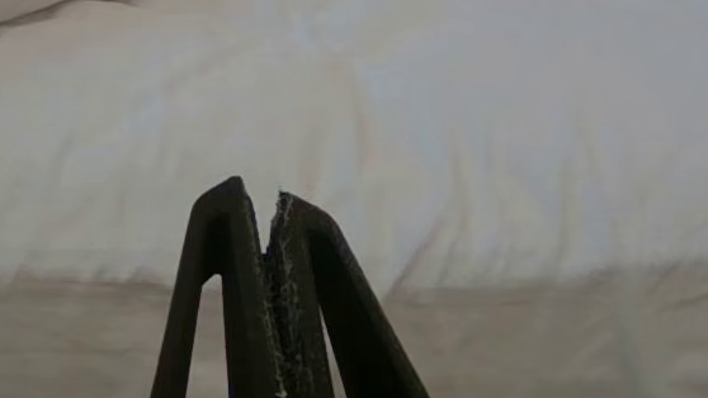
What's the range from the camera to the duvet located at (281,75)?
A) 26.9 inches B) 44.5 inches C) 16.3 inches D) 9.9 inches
C
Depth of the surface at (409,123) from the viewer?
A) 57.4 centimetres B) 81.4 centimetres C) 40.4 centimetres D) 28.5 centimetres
C
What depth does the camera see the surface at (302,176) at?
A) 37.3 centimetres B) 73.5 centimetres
A
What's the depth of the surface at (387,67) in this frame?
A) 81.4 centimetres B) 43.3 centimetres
B
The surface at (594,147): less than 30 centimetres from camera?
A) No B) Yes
A
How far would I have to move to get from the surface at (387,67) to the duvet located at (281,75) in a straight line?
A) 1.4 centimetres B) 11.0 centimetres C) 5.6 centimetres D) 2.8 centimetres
C
